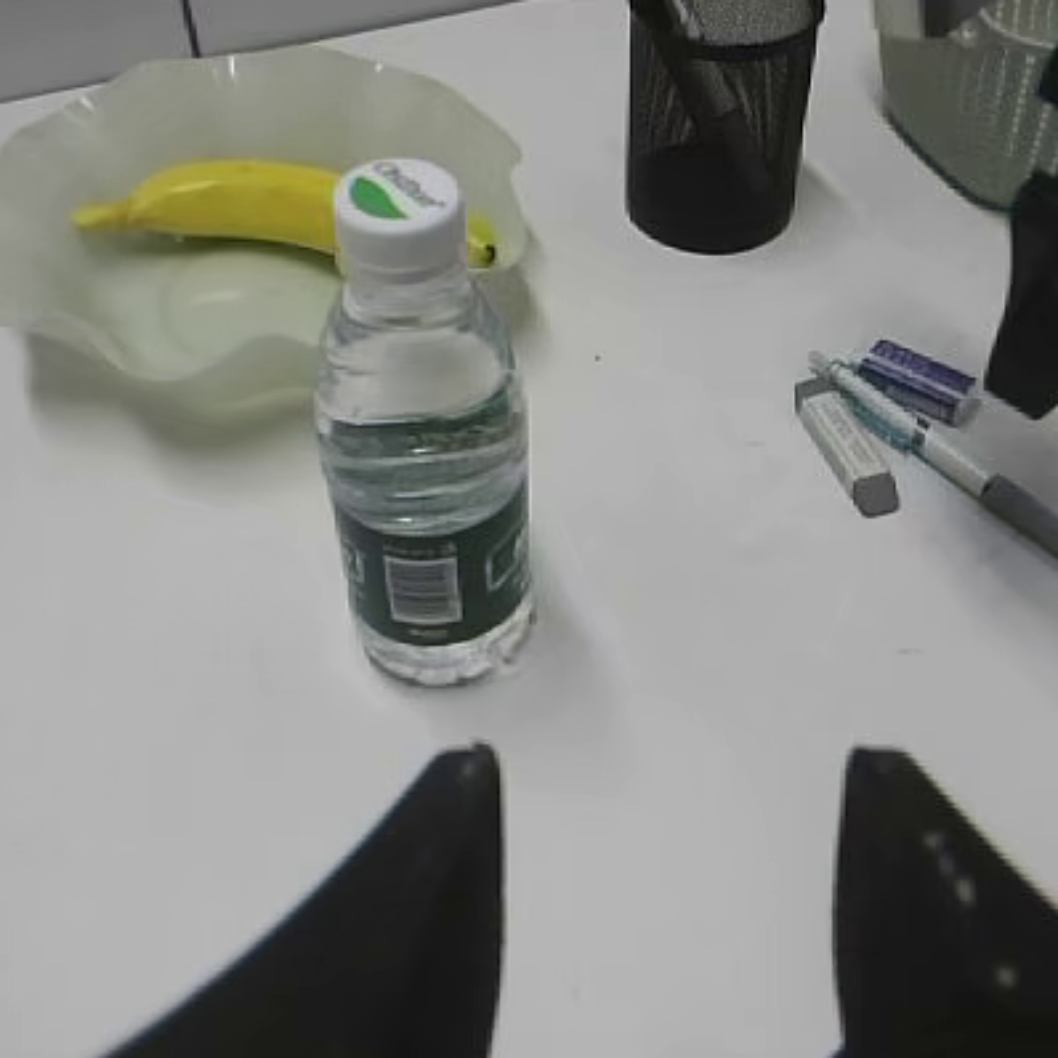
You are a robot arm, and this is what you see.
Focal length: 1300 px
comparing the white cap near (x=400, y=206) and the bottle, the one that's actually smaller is the white cap.
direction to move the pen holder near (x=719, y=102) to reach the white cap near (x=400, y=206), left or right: left
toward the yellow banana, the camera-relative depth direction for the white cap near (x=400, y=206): farther
